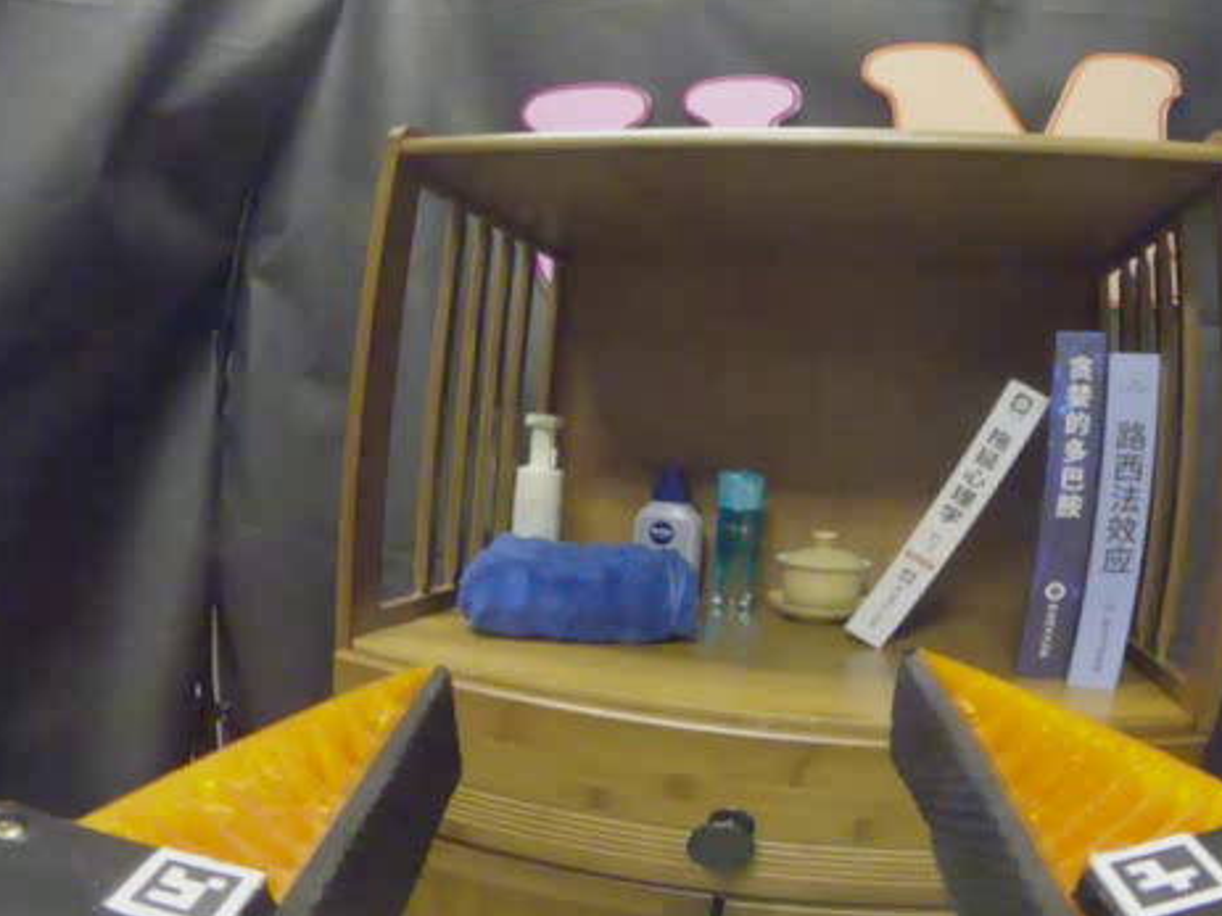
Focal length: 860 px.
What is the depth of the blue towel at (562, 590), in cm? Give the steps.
True span ≈ 16.7 cm
Edge pixels: (460, 583), (695, 599)
Apparent span = √((695 - 460)² + (599 - 583)²) = 236 px
Depth = focal length · true span / apparent span = 860 · 16.7 / 236 = 60.9 cm
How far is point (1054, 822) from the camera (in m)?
0.087
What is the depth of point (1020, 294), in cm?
77.0
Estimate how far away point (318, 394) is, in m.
0.883
